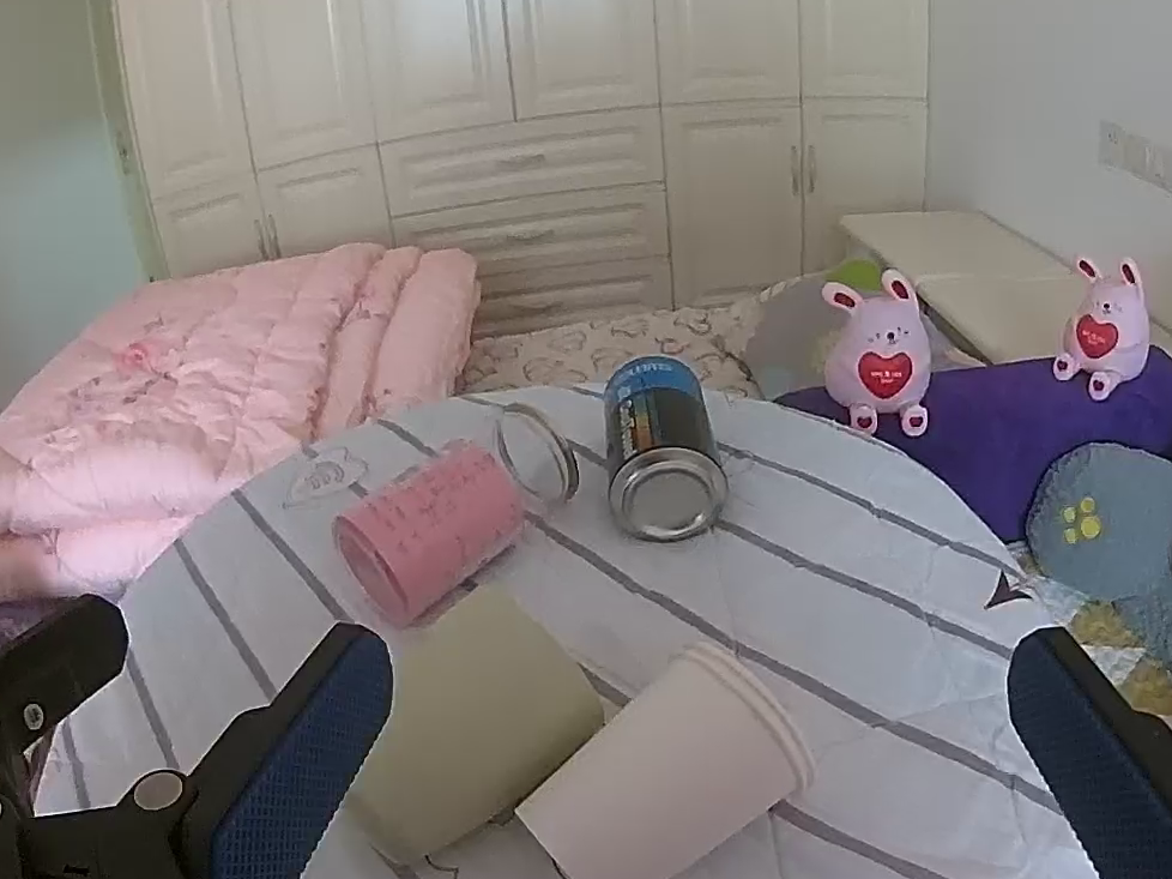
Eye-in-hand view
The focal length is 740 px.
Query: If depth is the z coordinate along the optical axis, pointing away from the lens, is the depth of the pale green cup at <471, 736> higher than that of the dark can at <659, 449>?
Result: no
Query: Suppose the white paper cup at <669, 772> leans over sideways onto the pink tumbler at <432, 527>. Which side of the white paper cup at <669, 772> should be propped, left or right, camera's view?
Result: left
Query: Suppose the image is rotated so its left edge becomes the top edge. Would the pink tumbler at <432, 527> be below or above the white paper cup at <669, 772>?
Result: above
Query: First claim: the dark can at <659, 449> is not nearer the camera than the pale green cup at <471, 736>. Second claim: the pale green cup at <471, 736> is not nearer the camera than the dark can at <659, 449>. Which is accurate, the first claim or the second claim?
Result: the first claim
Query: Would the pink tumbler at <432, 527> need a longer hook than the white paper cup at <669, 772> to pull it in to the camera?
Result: yes
